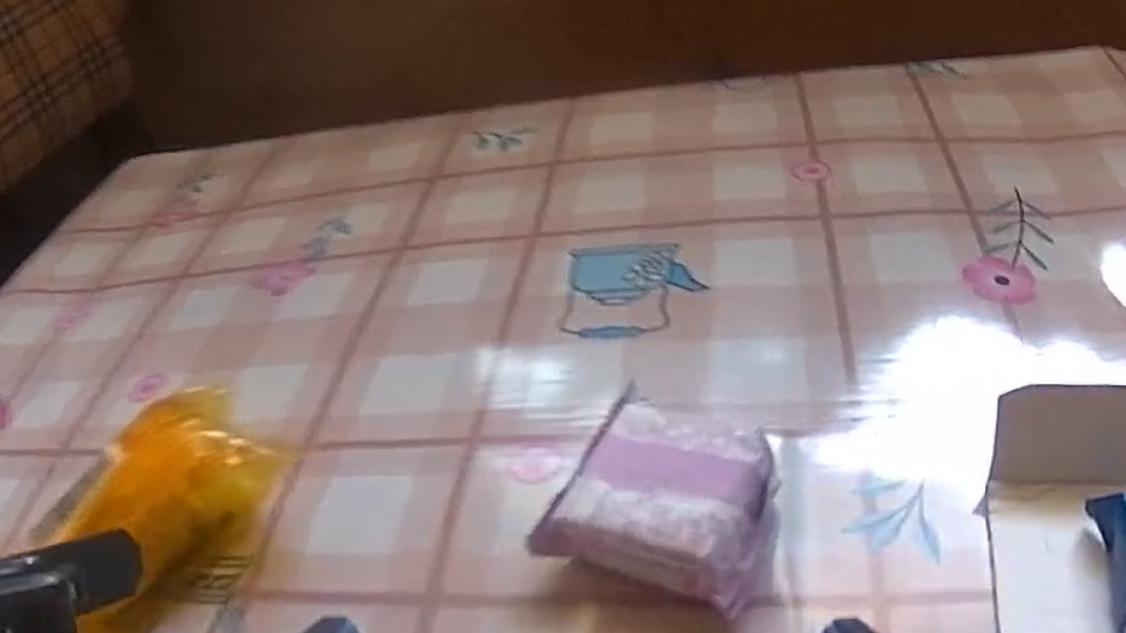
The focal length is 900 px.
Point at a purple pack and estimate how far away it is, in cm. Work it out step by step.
Position in the image: (668, 500)
Opposite edges: (576, 470), (773, 533)
Span in the image = sqrt((773 - 576)^2 + (533 - 470)^2) = 207 px
True span ≈ 5.7 cm
Distance from the camera = focal length * true span / span in the image = 900 * 5.7 / 207 = 24.8 cm
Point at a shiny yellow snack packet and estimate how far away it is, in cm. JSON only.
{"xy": [180, 483], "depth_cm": 26.2}
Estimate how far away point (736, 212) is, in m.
0.378
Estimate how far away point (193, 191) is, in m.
0.503
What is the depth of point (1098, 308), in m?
0.301
